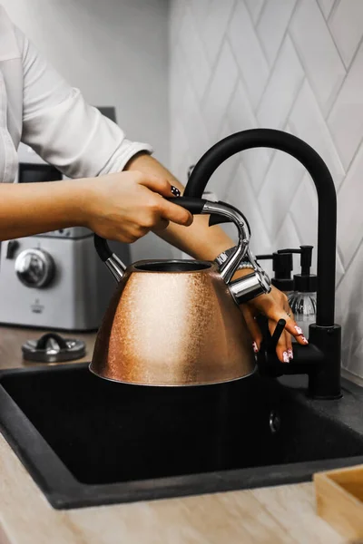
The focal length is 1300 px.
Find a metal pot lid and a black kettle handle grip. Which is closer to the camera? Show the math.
Metal pot lid: pixel (53, 349), depth ≈ 225.8 cm
Black kettle handle grip: pixel (179, 200), depth ≈ 165.7 cm
Compare the depths: 165.7 < 225.8
Closer: black kettle handle grip
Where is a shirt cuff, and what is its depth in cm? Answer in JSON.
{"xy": [124, 156], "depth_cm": 213.0}
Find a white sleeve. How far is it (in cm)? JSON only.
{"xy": [68, 123], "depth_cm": 216.6}
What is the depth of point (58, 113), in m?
2.165
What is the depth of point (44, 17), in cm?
260.3
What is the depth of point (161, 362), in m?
1.611
